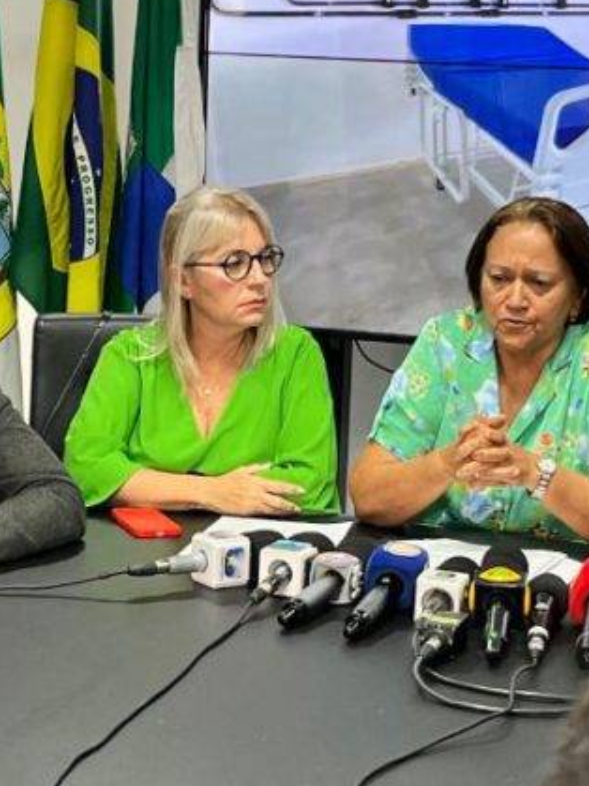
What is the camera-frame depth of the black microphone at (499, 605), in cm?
229.1
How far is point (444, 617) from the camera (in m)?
2.283
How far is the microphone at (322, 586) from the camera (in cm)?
242.6
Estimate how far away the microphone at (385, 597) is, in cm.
239.6
